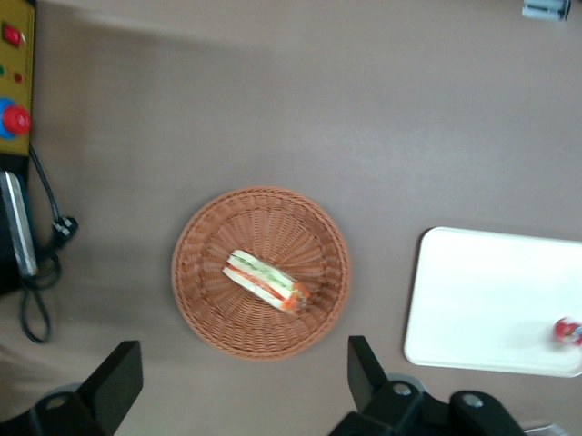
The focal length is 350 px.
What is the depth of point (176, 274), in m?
0.571
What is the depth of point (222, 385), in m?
0.650
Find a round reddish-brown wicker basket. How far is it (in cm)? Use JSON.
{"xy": [271, 222], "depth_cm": 61.7}
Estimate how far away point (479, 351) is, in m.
0.681
